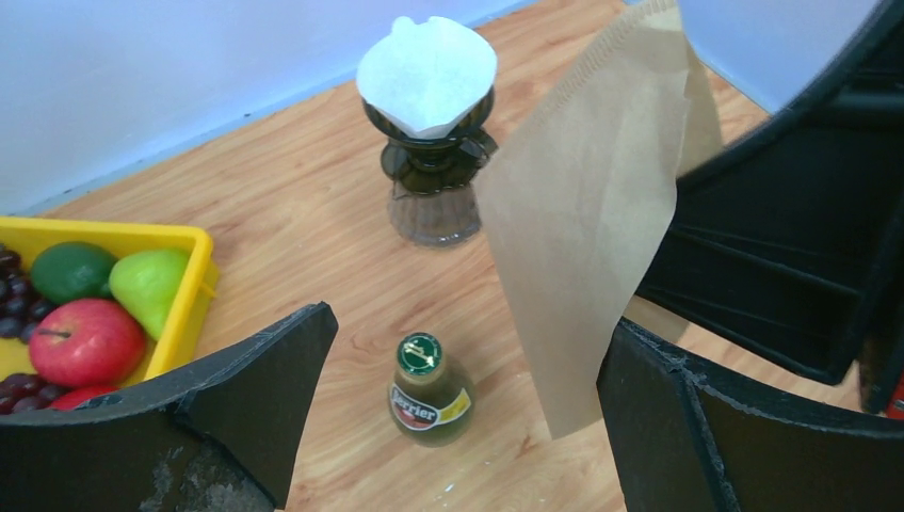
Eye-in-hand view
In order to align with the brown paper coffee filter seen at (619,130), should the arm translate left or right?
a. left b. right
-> b
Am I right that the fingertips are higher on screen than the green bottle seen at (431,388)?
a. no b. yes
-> b
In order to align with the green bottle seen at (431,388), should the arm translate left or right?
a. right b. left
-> b
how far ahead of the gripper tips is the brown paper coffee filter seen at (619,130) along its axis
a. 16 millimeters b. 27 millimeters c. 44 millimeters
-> b
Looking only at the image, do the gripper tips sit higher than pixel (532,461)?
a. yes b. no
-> a
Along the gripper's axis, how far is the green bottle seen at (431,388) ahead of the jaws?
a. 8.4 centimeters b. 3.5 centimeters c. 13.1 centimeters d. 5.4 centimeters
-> b
